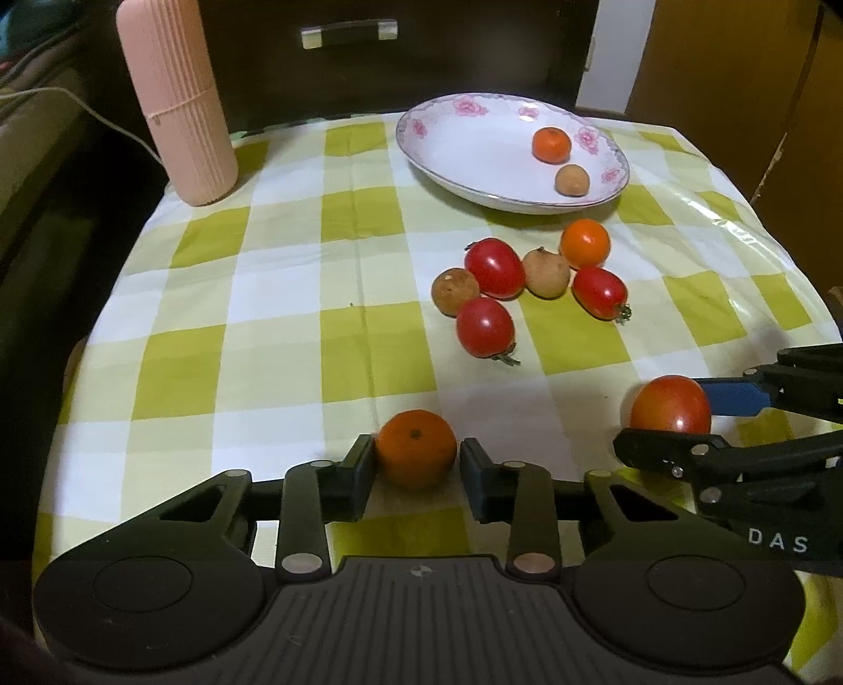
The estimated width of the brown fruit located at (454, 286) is 2.5 centimeters.
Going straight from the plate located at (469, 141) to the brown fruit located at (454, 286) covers 18.4 centimeters.
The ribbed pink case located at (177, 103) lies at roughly 19.1 centimeters from the camera.
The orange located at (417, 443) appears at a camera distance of 14.2 centimeters.
